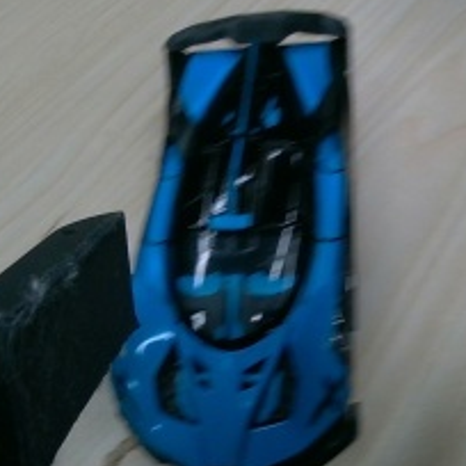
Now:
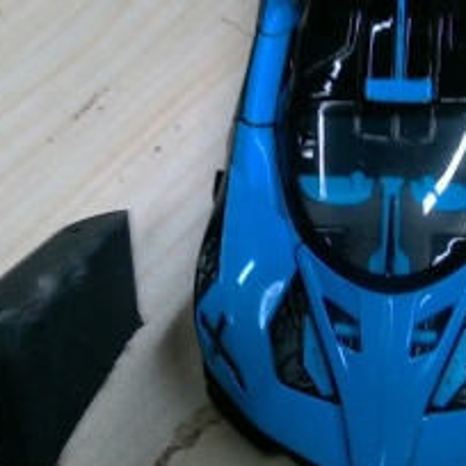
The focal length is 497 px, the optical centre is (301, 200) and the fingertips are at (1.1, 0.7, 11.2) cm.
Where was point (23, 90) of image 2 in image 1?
[8, 217]
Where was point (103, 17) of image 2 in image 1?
[65, 159]
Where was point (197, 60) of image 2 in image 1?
[129, 190]
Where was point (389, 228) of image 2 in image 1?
[230, 309]
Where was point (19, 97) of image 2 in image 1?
[4, 223]
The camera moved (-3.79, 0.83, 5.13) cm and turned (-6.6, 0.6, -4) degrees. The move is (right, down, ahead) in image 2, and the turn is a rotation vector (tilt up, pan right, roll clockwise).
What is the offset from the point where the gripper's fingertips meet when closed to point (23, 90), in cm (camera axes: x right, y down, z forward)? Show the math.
Same point in image 1: (8, 217)
Lens distortion: small
With the camera's turn undone = (8, 217) rotated by (6.6, -0.6, 4) degrees = (1, 139)
Parallax in y = 139 − 90 = 49 px
Pixels from centre = 139 − 200 = -61 px
Depth = (focal length × move down − pixels from centre × move ahead) ÷ parallax = (497 × 0.83 − (-61) × 5.13) ÷ 49 = (412.51 − (-312.93)) ÷ 49 = 725.44 ÷ 49 = 14.8 cm
Right of the camera = (x − centre x) × depth ÷ focal length = (23 − 301) × 14.8 ÷ 497 = -8.3 cm
Down from the camera = (y − centre y) × depth ÷ focal length = (90 − 200) × 14.8 ÷ 497 = -3.3 cm
From the fingertips = (right, down, depth) − fingertips = (-8.3, -3.3, 14.8) − (1.1, 0.7, 11.2) = (-9.4, -4.0, 3.6) cm
Between the fingers? no
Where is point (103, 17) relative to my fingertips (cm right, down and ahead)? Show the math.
Same point in image 1: (65, 159)
Lens distortion: small
With the camera's turn undone = (65, 159) rotated by (6.6, -0.6, 4) degrees = (60, 83)
Parallax in y = 83 − 17 = 66 px
Pixels from centre = 83 − 200 = -117 px
Depth = (focal length × move down − pixels from centre × move ahead) ÷ parallax = (497 × 0.83 − (-117) × 5.13) ÷ 66 = (412.51 − (-600.21)) ÷ 66 = 1012.72 ÷ 66 = 15.3 cm
Right of the camera = (x − centre x) × depth ÷ focal length = (103 − 301) × 15.3 ÷ 497 = -6.1 cm
Down from the camera = (y − centre y) × depth ÷ focal length = (17 − 200) × 15.3 ÷ 497 = -5.6 cm
From the fingertips = (right, down, depth) − fingertips = (-6.1, -5.6, 15.3) − (1.1, 0.7, 11.2) = (-7.2, -6.3, 4.1) cm
Between the fingers? no
